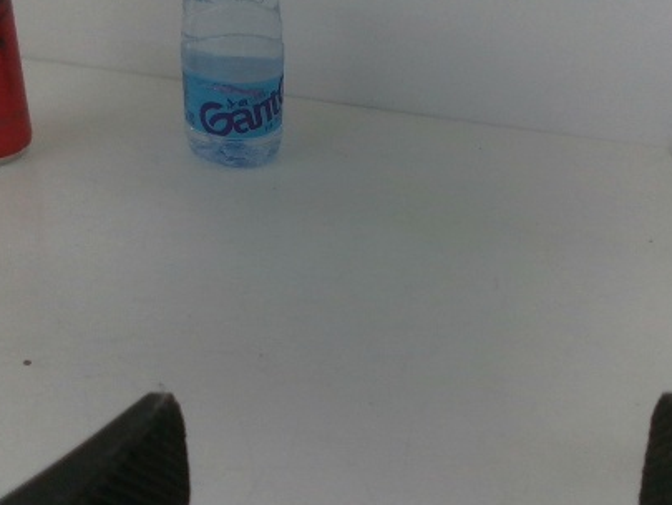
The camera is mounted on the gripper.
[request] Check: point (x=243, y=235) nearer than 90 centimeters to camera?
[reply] yes
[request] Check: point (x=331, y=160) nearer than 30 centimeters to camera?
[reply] no
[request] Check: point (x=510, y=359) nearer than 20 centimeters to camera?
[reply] no
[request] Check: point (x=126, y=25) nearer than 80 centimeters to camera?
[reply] yes
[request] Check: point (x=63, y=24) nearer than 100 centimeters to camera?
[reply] yes
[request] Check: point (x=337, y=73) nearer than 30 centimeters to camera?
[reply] no
